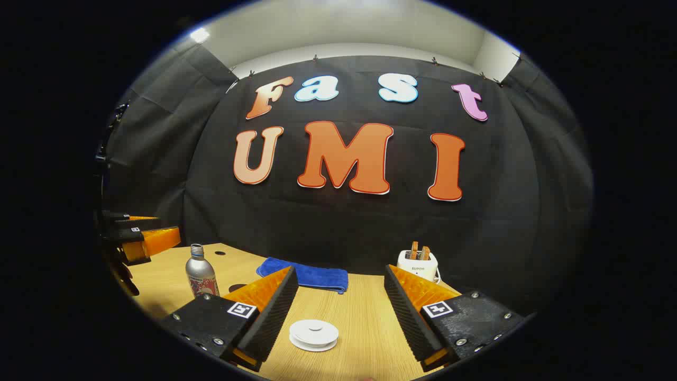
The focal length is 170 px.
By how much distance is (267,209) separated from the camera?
0.733 m

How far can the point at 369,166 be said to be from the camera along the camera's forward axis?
647 mm

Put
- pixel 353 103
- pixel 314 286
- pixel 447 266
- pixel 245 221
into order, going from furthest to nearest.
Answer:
pixel 245 221
pixel 353 103
pixel 447 266
pixel 314 286

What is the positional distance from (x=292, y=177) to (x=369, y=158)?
342mm

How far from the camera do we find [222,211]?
782mm

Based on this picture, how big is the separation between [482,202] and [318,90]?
1001mm

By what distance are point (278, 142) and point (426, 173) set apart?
0.676 m

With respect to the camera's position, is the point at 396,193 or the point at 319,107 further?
the point at 319,107

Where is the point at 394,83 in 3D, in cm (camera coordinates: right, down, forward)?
(28.1, -65.1, 65.6)

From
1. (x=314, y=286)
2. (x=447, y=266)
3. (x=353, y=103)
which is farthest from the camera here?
(x=353, y=103)

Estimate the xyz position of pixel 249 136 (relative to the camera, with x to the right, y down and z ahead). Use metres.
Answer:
(-0.485, -0.359, 0.769)

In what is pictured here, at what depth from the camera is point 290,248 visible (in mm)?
713

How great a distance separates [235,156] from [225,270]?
0.657m

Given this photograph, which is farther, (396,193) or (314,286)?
(396,193)

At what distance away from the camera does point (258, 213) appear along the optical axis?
741 millimetres

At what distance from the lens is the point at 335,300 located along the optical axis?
1.437 feet

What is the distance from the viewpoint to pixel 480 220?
0.529m

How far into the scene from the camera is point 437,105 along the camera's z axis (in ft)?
1.950

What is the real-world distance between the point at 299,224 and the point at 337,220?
16.8 cm

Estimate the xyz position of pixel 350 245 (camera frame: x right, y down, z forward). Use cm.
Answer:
(4.4, 23.4, 66.6)

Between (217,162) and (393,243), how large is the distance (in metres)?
1.055

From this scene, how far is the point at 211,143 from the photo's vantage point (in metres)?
0.823

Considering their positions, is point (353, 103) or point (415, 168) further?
point (353, 103)
